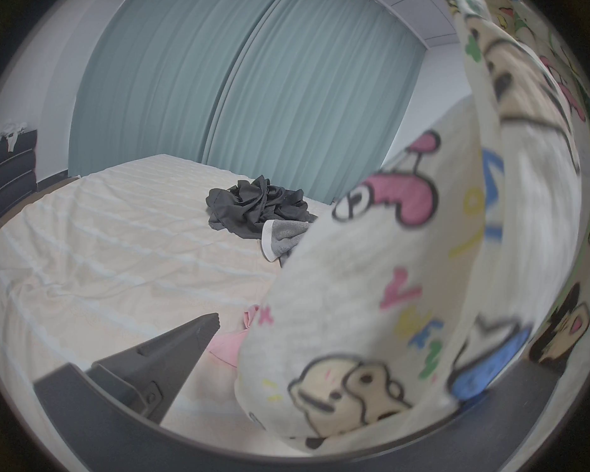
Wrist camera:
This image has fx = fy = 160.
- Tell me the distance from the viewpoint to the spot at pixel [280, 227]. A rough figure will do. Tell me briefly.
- Around 380 millimetres.
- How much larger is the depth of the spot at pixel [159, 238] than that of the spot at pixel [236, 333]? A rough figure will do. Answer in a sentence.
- It's 93 millimetres farther away.
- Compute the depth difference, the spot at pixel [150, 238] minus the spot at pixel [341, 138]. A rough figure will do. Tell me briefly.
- Estimated -1133 millimetres.
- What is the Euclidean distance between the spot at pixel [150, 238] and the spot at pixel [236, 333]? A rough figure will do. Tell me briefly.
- Around 260 millimetres, point to point.
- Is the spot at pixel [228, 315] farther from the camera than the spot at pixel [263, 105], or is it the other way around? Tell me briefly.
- Looks like the spot at pixel [263, 105].
